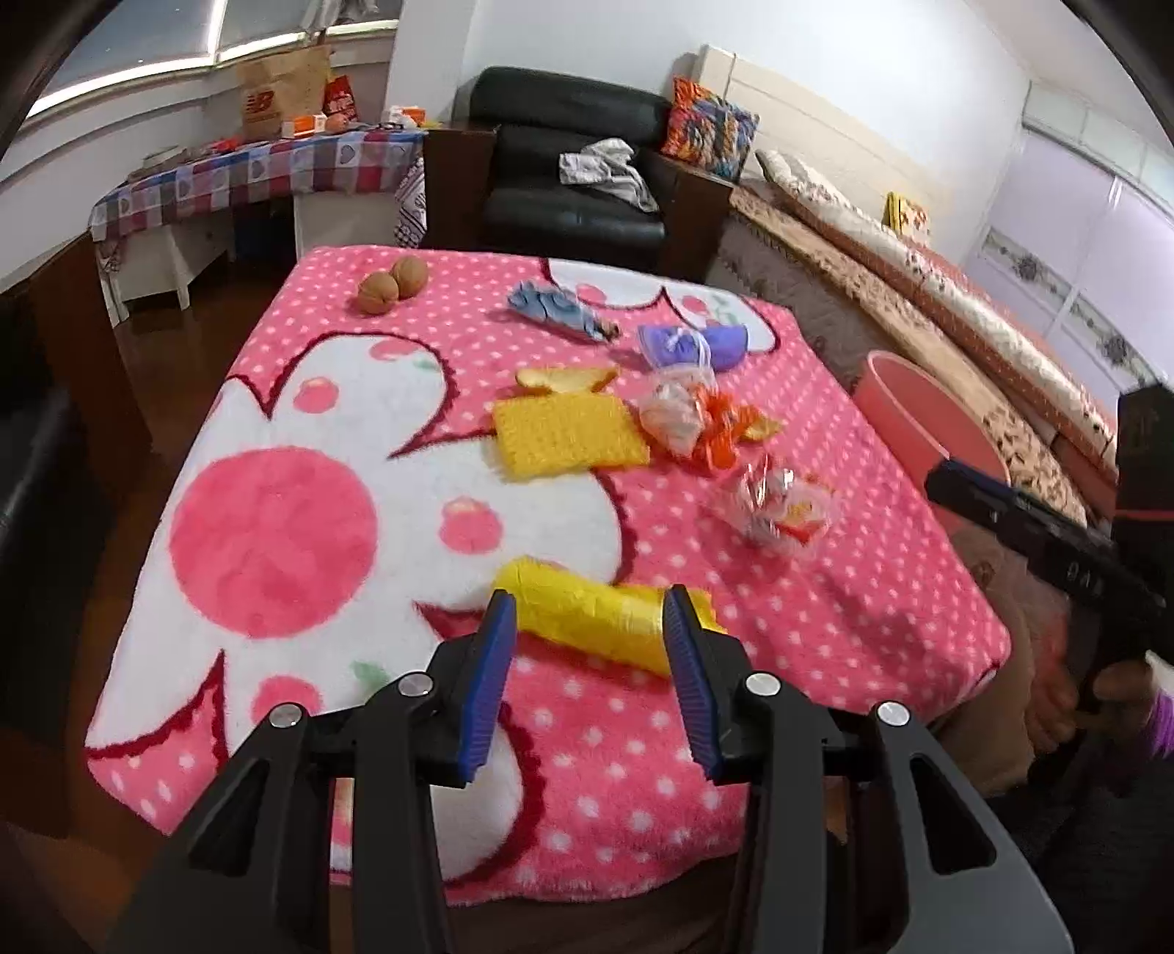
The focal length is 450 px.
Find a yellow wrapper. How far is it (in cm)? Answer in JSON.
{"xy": [564, 607], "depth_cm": 15.8}
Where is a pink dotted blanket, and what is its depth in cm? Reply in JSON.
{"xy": [340, 521], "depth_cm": 18.5}
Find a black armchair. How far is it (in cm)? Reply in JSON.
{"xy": [544, 117], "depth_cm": 123.4}
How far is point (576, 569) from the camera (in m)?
0.20
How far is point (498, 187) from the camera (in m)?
1.10
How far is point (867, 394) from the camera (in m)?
0.38
